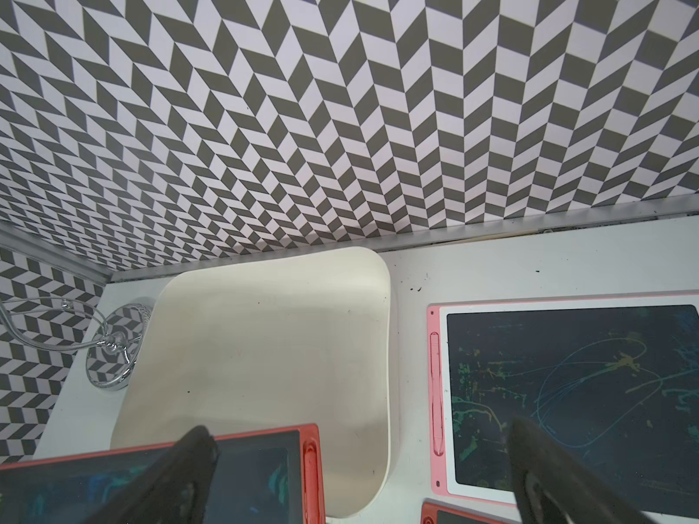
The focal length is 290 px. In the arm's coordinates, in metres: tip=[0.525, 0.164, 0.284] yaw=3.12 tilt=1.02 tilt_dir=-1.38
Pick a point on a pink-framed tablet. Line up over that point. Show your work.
Pink-framed tablet: at (656, 344)
Where the gripper would land: (416, 447)
Offset right in the image: about 0.241 m
Offset up in the image: about 0.082 m
Image right, in the arm's axes = (cos(yaw), sin(yaw)) = (cos(3.12), sin(3.12)) = (-1.000, 0.022)
Image up, in the arm's axes = (-sin(yaw), cos(yaw)) = (-0.022, -1.000)
Move = offset right * image right + offset up * image up = 0.241 * (-1.000, 0.022) + 0.082 * (-0.022, -1.000) = (-0.243, -0.077) m
New position = tip + move = (0.525, 0.164) + (-0.243, -0.077) = (0.282, 0.087) m
Length of the move = sqrt((-0.243)^2 + (-0.077)^2) = 0.255 m
Lined up to begin with (within 0.02 m)? 0.255 >= 0.02, so no
